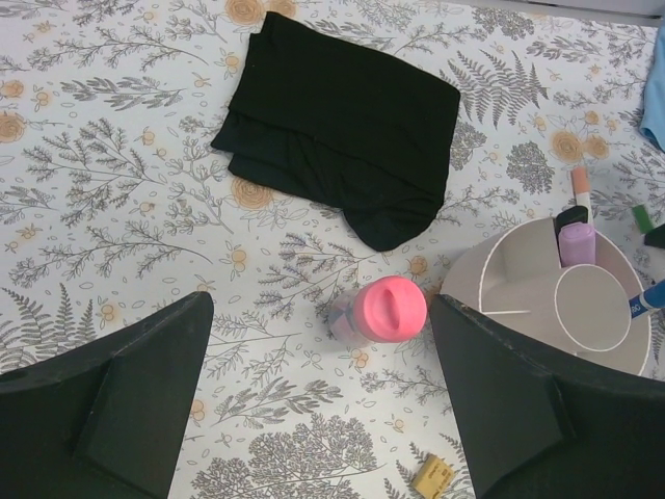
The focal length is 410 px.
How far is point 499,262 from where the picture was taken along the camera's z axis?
1.276 ft

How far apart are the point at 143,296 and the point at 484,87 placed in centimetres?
42.0

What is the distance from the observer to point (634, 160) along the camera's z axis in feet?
1.558

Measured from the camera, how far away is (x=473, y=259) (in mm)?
328

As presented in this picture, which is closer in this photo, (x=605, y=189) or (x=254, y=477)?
(x=254, y=477)

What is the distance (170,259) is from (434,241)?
24.9 cm

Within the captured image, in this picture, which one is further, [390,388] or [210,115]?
[210,115]

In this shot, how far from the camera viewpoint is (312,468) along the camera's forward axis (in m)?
0.339

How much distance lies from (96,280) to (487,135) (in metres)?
0.415

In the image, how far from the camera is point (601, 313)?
296 millimetres

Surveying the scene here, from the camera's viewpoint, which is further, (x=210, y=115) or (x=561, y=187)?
(x=561, y=187)

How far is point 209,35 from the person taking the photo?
0.412 meters

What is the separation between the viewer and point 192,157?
0.380 m

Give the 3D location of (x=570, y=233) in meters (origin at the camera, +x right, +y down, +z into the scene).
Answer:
(0.180, -0.015, 0.294)

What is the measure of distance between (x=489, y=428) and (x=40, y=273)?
36.5 cm

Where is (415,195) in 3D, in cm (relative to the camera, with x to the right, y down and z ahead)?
(8.6, -5.4, 38.6)

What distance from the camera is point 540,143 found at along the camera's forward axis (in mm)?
456

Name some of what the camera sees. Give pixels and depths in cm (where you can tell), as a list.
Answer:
- pink-capped bottle (392, 310): 25.0 cm
- pink tube (577, 246): 29.3 cm
- bowl (488, 272)
